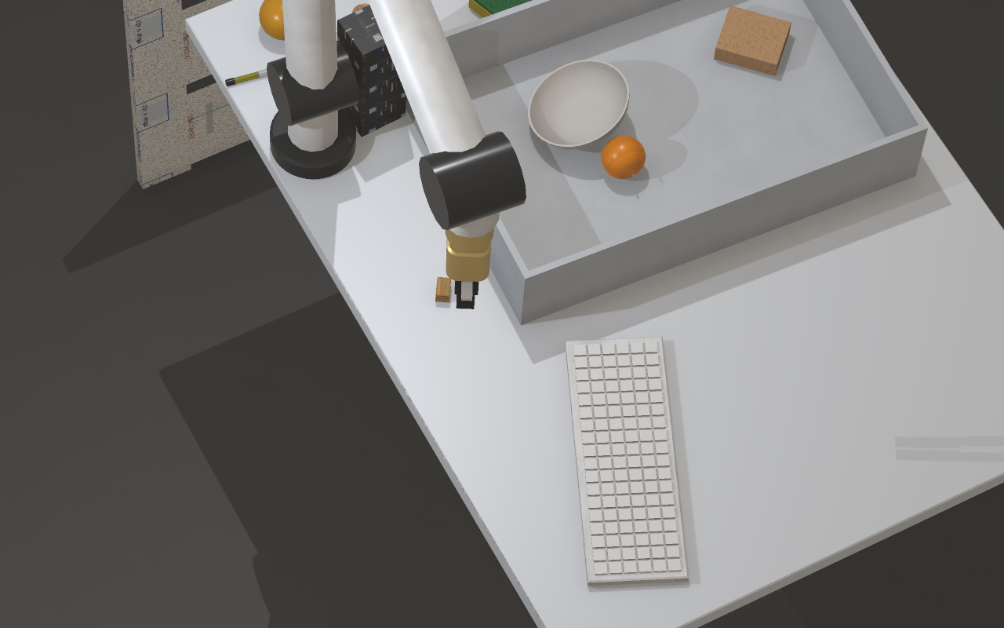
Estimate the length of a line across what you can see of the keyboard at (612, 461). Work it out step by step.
Real span ≈ 12.8 cm
Edges: (577, 465), (674, 456)
Span in pixels = √((674 − 577)² + (465 − 456)²) = 97 px
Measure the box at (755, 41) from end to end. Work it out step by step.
Real span ≈ 9.1 cm
Edges: (720, 31), (783, 49)
Span in pixels = √((783 − 720)² + (49 − 31)²) = 66 px
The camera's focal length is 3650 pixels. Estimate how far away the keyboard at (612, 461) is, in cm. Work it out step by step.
Distance from the camera = focal length × real span ÷ span in pixels = 3650 × 12.8 ÷ 97 = 481.6 cm
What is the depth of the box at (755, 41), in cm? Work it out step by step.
Distance from the camera = focal length × real span ÷ span in pixels = 3650 × 9.1 ÷ 66 = 503.3 cm
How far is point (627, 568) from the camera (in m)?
4.680
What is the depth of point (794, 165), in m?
5.021
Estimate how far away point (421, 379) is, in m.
4.828
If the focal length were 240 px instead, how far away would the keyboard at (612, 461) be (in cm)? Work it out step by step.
Distance from the camera = focal length × real span ÷ span in pixels = 240 × 12.8 ÷ 97 = 31.7 cm
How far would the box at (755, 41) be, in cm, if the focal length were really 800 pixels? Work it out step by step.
Distance from the camera = focal length × real span ÷ span in pixels = 800 × 9.1 ÷ 66 = 110.3 cm
